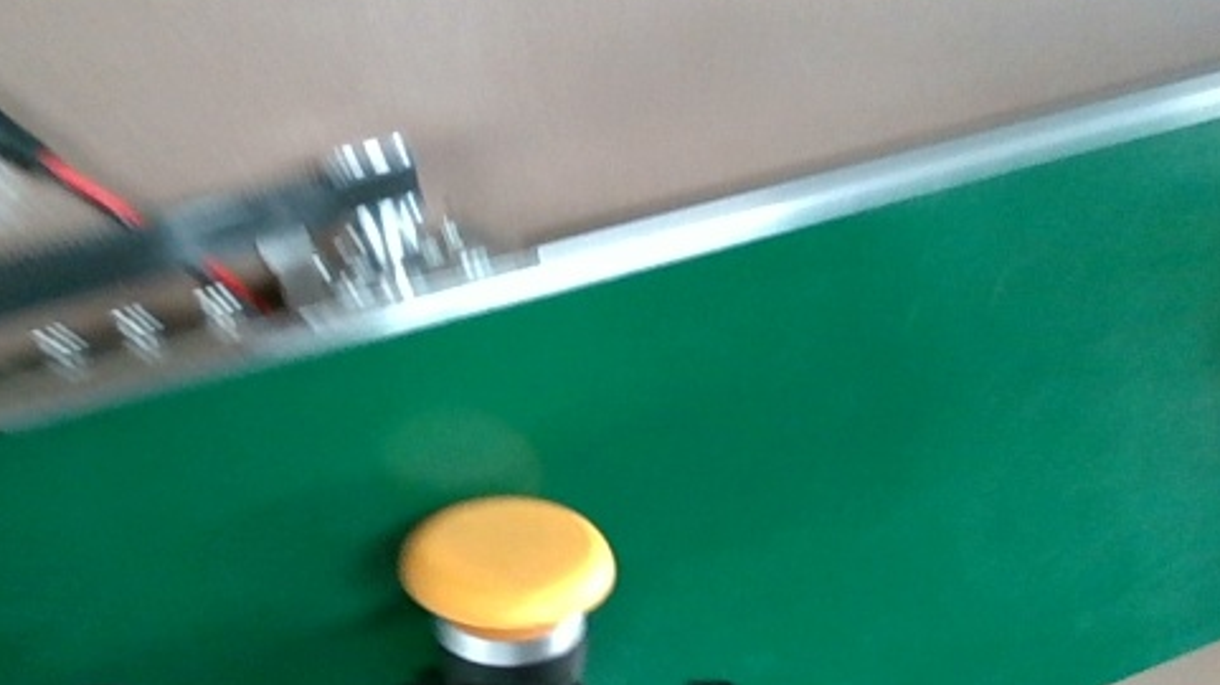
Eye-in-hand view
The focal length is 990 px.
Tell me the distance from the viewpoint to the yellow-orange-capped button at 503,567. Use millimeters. Close to 187 mm.
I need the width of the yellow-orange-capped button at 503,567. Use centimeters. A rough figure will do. I'd estimate 3 cm.
